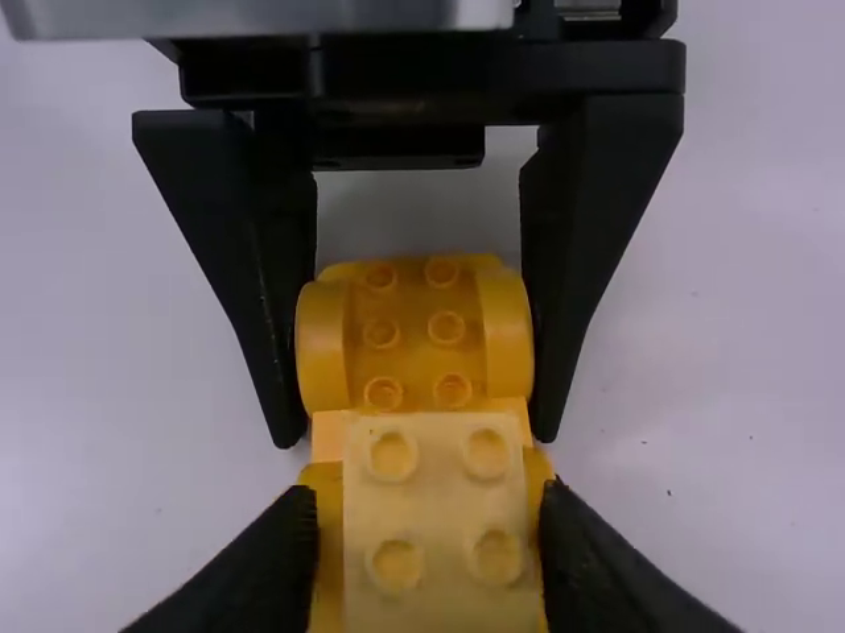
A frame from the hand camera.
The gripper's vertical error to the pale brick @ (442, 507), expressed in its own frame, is 0.9 cm up.
